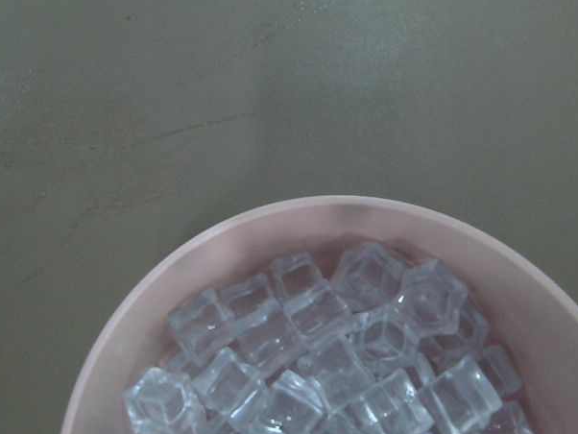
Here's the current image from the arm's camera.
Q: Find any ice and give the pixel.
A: (331, 368)
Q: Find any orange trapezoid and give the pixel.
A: orange trapezoid not visible
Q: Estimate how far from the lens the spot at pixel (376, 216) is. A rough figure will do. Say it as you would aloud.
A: seventeen centimetres
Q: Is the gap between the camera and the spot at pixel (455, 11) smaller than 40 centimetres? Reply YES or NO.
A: YES
